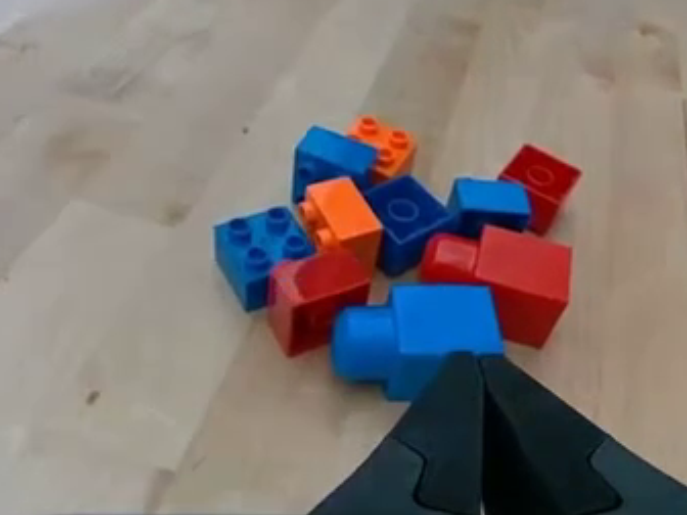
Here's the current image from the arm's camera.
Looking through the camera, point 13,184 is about 0.29 m away.
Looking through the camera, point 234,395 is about 0.24 m away.
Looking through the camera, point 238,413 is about 0.23 m away.
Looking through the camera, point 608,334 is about 0.28 m away.
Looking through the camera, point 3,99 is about 0.33 m away.
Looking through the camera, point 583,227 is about 0.32 m away.
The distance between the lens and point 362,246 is 0.26 m.
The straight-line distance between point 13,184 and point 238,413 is 0.14 m.
